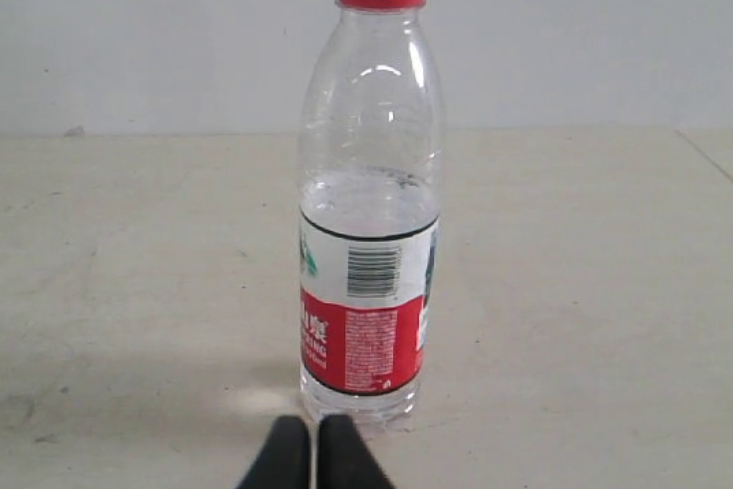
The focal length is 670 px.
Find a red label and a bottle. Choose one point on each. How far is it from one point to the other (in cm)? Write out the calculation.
Red label: pixel (358, 350), depth ≈ 32.9 cm
Bottle: pixel (373, 118), depth ≈ 27.4 cm
Difference in the image plane ≈ 10.0 cm
Depth difference = 32.9 - 27.4 = 5.5 cm
Total distance = √(difference in the image plane² + depth difference²) = √(10.0² + 5.5²) = 11.4 cm
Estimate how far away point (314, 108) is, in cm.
28.5
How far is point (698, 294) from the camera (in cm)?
45.0
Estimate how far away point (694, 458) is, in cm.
33.4
